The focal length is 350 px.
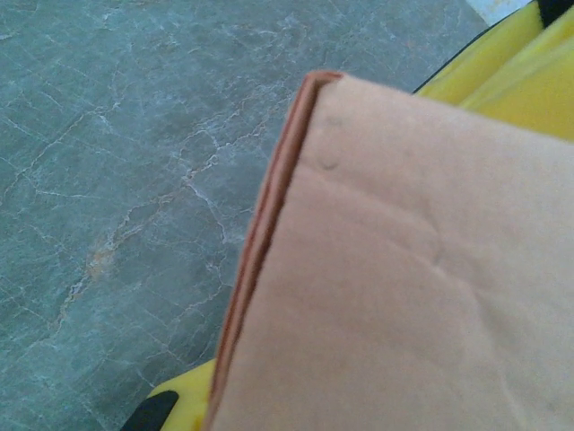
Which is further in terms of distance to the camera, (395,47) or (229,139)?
(395,47)

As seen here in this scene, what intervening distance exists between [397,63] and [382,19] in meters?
0.066

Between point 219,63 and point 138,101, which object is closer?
point 138,101

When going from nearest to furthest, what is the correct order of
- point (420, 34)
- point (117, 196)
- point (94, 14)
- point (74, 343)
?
point (74, 343) < point (117, 196) < point (94, 14) < point (420, 34)

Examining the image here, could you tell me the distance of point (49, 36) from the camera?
0.205 metres

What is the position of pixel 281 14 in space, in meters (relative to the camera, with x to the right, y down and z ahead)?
(-0.001, -0.175, 0.305)

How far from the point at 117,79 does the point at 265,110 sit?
0.096 m

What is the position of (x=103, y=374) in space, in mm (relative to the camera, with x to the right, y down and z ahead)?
(-75, 66, 145)

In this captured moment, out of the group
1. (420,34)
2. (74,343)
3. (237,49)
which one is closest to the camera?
(74,343)

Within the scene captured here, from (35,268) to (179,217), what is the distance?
6.8 cm

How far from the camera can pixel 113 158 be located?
188mm

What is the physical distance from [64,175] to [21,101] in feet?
0.160

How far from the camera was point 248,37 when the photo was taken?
10.82 inches

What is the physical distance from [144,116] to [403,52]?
0.907 feet

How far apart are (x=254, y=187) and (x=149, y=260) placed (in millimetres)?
76

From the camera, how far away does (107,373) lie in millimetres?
146

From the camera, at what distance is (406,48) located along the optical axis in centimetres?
36.7

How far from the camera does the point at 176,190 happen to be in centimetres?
19.4

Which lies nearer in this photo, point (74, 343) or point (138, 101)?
point (74, 343)

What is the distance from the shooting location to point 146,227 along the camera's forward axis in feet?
0.588

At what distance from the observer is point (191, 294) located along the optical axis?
17.4 centimetres

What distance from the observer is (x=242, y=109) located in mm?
239

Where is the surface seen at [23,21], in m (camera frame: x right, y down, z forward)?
(-0.150, -0.113, 0.203)
